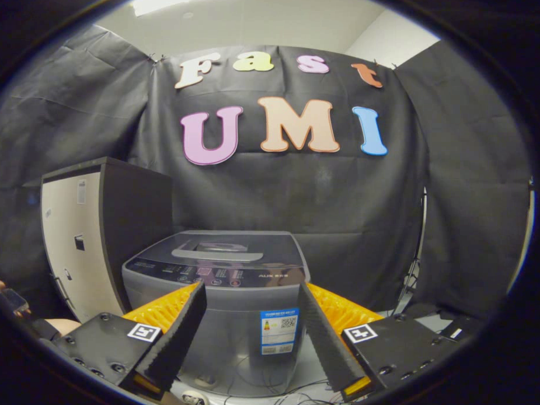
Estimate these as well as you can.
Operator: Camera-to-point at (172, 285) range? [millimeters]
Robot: 251
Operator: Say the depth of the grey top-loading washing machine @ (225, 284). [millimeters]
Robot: 274
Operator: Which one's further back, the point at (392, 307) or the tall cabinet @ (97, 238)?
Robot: point at (392, 307)
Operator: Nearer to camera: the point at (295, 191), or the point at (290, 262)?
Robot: point at (290, 262)
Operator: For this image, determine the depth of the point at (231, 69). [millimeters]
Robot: 786
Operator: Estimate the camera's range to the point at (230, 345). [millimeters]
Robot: 246
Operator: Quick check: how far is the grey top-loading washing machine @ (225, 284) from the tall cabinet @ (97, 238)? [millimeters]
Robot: 287
